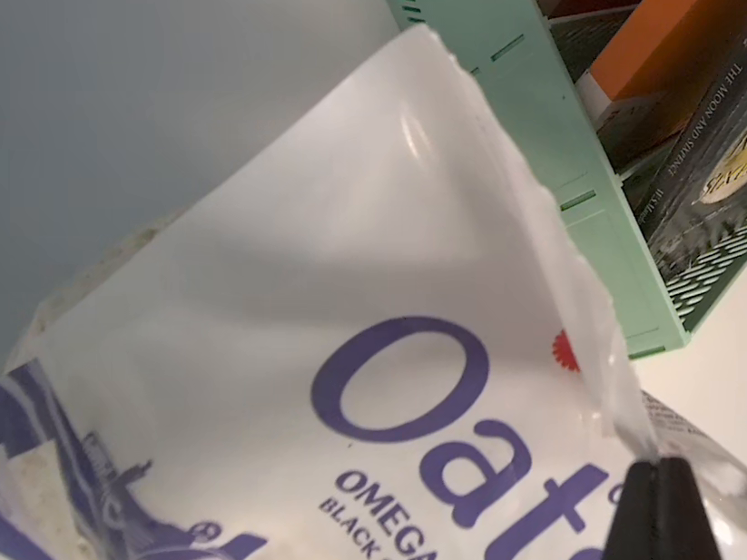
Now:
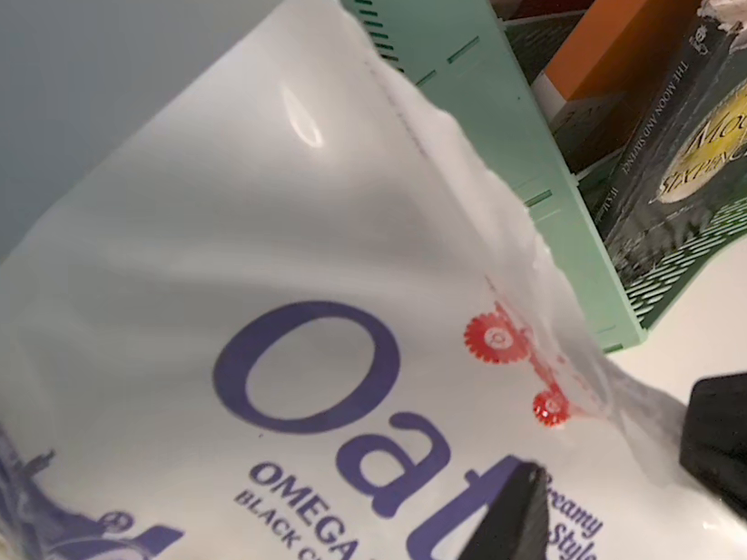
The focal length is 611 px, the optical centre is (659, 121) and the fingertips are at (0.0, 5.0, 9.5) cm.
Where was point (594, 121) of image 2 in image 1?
[636, 119]
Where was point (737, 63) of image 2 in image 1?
out of view
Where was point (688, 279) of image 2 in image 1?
[728, 280]
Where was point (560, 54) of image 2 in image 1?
[606, 53]
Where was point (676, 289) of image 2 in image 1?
[716, 290]
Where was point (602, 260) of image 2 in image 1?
[646, 262]
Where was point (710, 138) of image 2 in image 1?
out of view
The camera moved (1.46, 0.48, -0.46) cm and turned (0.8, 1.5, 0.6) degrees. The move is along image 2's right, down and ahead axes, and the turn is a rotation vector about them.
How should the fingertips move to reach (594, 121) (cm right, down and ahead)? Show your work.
Match in image 1: (636, 119)
Lens distortion: small
With the camera's turn undone = (636, 119) rotated by (-0.8, -1.5, -0.6) degrees = (620, 128)
Disparity in x = 620 - 594 = 26 px
Pixels from centre = 620 - 659 = -39 px
Depth = (focal length * move right - pixels from centre * move ahead) / disparity = (611 * 1.46 - (-39) * (-0.46)) / 26 = (892.06 - 17.94) / 26 = 874.12 / 26 = 33.6 cm
Right of the camera = (x - centre x) * depth / focal length = (594 - 659) * 33.6 / 611 = -3.6 cm
Down from the camera = (y - centre y) * depth / focal length = (121 - 121) * 33.6 / 611 = 0.0 cm
From the fingertips = (right, down, depth) - fingertips = (-3.6, 0.0, 33.6) - (0.0, 5.0, 9.5) = (-3.6, -5.0, 24.1) cm
Would the fingertips close on that exact spot? no
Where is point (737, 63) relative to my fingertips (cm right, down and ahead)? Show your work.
Match in image 1: out of view, so can't triangulate
Depth by eye ~ 26.0 cm
Right of the camera ~ 3.3 cm
Down from the camera ~ -2.3 cm
From the fingertips = (right, down, depth) - fingertips = (3.3, -2.3, 26.0) - (0.0, 5.0, 9.5) = (3.3, -7.3, 16.5) cm
Would the fingertips close on that exact spot? no
